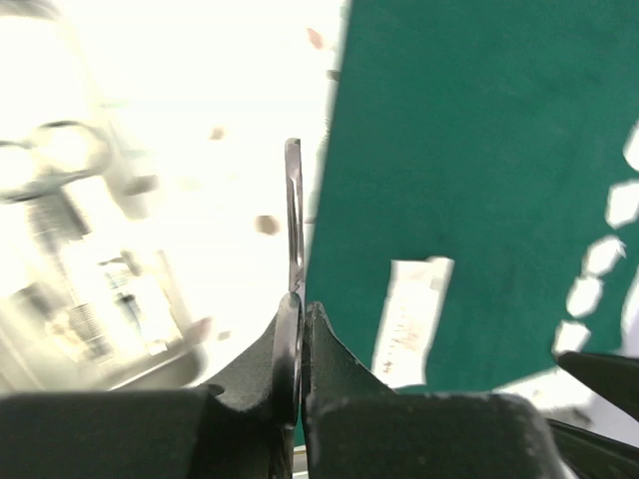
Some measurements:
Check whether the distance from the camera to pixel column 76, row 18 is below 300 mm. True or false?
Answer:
True
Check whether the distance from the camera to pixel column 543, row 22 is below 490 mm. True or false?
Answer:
True
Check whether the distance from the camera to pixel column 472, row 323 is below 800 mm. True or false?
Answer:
True
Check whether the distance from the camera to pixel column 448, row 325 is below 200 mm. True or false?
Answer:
False
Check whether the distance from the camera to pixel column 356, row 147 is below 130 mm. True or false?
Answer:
False
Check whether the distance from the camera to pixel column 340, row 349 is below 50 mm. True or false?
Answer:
False
